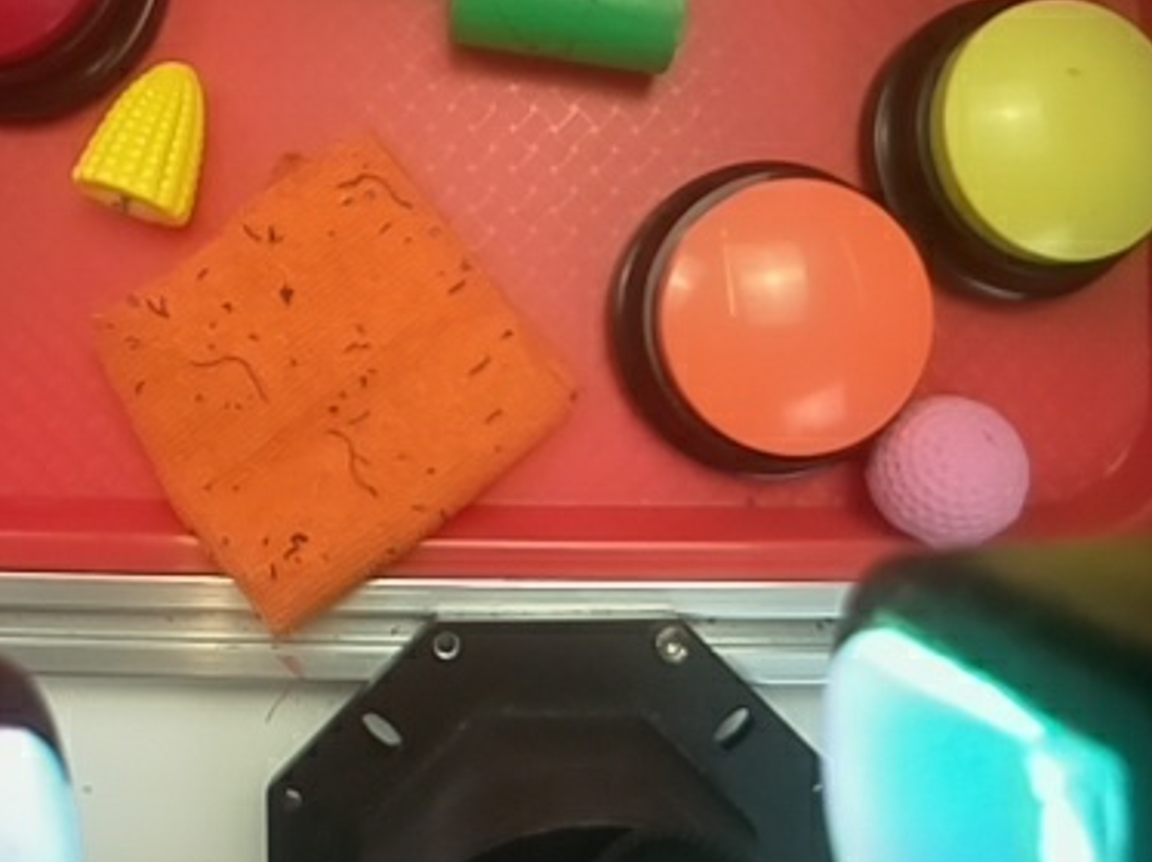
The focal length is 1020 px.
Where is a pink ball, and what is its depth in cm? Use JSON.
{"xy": [953, 466], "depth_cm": 26.4}
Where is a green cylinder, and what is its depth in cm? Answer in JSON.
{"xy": [568, 4], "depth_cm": 26.1}
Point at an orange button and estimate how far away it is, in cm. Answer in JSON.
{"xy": [780, 312], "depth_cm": 25.4}
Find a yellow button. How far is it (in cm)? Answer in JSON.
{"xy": [1042, 133], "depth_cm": 25.3}
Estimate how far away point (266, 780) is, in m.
0.281
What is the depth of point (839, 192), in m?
0.254
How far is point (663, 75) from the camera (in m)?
0.289
